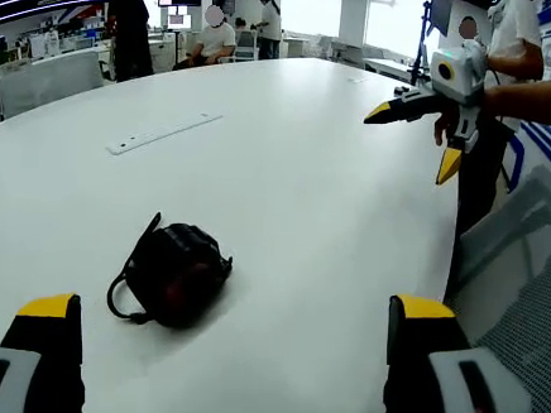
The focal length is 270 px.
What's the z-distance of the spot at pixel (118, 307) from the camera, in m? Reply in plain English.
The camera sees the spot at pixel (118, 307) at a depth of 0.232 m.

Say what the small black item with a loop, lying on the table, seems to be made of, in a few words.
Soft fabric, possibly nylon

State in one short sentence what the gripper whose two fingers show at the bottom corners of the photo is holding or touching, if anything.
The gripper is open and isn't holding anything.

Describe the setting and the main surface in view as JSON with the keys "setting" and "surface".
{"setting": "indoor office or lab-like workspace", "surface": "large white tabletop"}

How far does the camera sit from the black bag @ (177, 272), in m? Reply in plain English.
The black bag @ (177, 272) is at a depth of 0.203 m.

